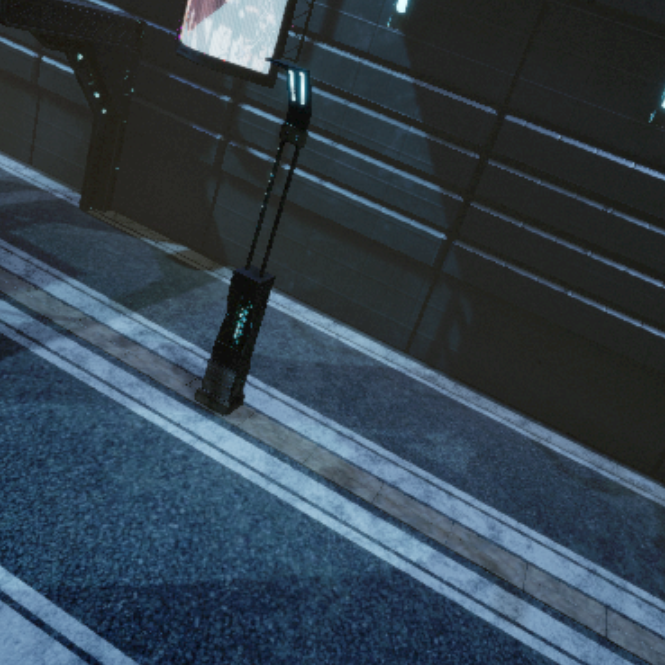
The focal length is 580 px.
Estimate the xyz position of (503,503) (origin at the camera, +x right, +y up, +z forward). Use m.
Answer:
(3.01, -2.92, 10.03)

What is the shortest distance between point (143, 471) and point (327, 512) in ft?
8.59

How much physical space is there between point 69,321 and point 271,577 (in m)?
6.17

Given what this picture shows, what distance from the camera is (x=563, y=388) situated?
1236 cm

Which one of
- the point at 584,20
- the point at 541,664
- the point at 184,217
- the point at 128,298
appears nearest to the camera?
the point at 541,664

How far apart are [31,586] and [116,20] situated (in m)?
11.8

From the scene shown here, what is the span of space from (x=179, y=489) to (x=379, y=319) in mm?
6708

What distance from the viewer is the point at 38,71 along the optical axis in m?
15.9

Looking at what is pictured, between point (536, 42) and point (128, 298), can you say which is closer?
point (536, 42)

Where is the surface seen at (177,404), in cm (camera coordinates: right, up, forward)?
(-246, -111, 999)

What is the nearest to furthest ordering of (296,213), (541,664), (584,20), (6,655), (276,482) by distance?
(6,655), (541,664), (276,482), (584,20), (296,213)

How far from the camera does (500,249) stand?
11799 millimetres

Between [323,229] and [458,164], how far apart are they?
12.1 ft

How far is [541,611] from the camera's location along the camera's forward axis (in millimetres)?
8273

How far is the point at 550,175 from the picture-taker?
10913 millimetres

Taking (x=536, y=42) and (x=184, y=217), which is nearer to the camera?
(x=536, y=42)

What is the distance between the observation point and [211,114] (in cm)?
1384

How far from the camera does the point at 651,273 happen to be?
1081 centimetres

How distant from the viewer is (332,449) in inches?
397

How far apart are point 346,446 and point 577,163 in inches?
274

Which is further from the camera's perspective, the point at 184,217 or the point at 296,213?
the point at 184,217

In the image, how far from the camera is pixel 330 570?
26.0 ft

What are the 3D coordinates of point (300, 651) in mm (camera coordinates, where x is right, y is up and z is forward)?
(-300, -3489, 6895)
